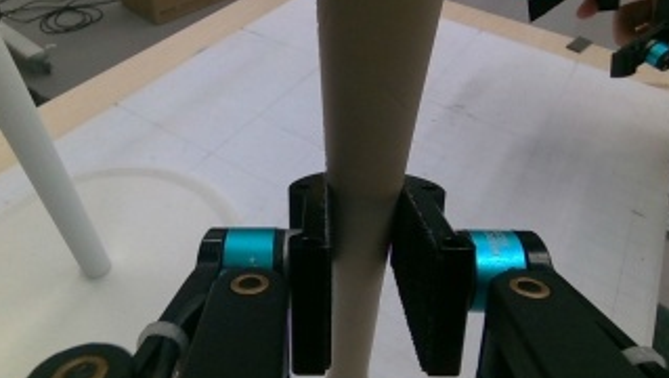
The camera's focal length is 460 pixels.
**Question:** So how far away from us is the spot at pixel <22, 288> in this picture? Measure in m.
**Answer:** 0.297 m.

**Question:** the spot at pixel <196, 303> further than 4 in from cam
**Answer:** No.

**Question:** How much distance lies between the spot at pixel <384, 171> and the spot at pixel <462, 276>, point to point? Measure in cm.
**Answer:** 2.4 cm.

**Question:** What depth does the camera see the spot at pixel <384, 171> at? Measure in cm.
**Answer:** 8.6 cm.

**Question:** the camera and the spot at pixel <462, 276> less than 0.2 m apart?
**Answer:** Yes.

